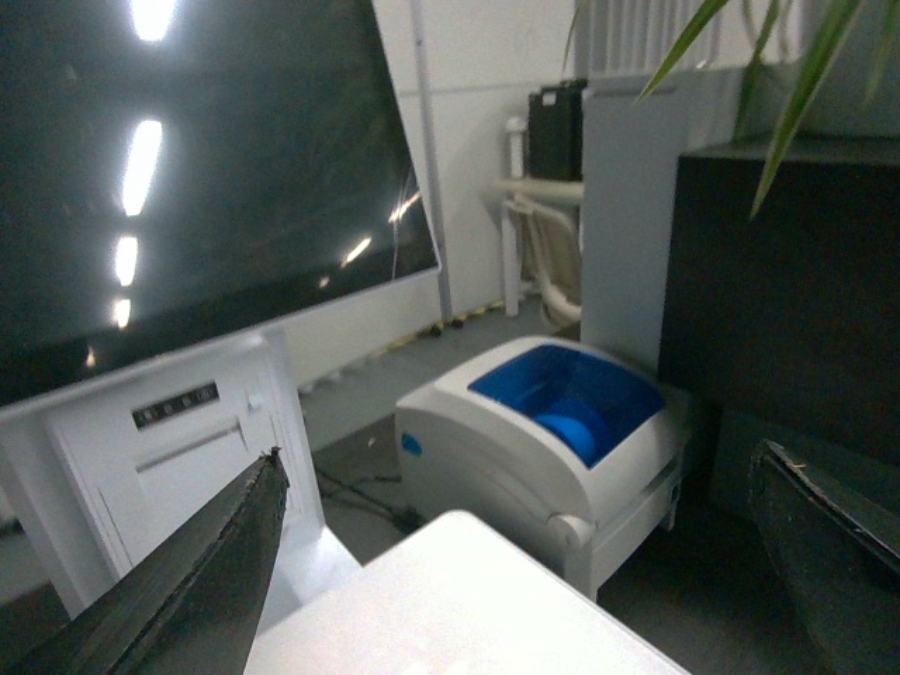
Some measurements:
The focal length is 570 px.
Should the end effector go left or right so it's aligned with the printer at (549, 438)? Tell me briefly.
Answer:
Easy: right.
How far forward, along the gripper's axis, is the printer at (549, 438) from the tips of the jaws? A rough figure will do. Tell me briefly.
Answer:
Around 27 cm forward.
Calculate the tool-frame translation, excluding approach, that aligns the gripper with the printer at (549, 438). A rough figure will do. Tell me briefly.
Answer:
It's 6 cm right and 22 cm down.
